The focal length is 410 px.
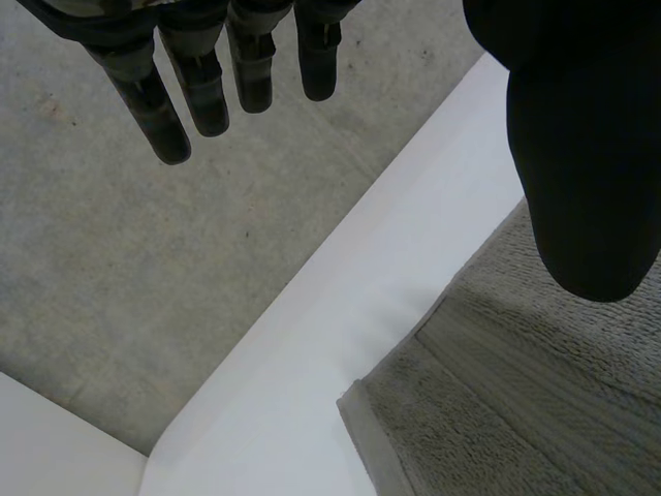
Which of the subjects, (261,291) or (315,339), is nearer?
(315,339)

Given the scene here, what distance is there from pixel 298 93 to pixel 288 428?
48.5cm

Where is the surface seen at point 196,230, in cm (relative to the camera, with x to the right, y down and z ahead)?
(-20.1, -3.1, 60.4)

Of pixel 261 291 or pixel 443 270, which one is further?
pixel 261 291

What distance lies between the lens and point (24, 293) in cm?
55.0

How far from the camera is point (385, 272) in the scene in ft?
1.267

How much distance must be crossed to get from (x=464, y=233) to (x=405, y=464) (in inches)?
7.24

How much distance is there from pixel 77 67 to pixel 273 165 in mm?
287

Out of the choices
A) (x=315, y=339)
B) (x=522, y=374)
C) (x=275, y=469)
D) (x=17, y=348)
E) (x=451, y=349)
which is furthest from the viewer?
(x=17, y=348)

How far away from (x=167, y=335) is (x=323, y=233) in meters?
0.286

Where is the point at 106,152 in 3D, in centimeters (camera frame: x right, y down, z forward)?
(-31.1, -13.7, 55.8)

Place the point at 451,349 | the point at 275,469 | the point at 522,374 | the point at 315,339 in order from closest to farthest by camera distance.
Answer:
the point at 522,374 → the point at 451,349 → the point at 275,469 → the point at 315,339

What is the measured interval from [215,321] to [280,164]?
0.864 ft

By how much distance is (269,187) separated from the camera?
2.053 ft

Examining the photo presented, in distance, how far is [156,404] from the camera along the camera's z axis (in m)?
0.618

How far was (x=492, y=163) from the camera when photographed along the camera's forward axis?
36.9 centimetres

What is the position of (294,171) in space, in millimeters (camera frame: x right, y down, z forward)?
(-57, -126, 634)

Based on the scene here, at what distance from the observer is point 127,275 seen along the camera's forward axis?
0.585 m

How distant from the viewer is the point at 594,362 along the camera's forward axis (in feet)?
0.566

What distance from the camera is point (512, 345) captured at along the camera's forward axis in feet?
0.688

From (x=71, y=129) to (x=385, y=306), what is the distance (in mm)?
492

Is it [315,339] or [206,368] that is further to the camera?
[206,368]

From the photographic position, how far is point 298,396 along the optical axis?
1.150 ft
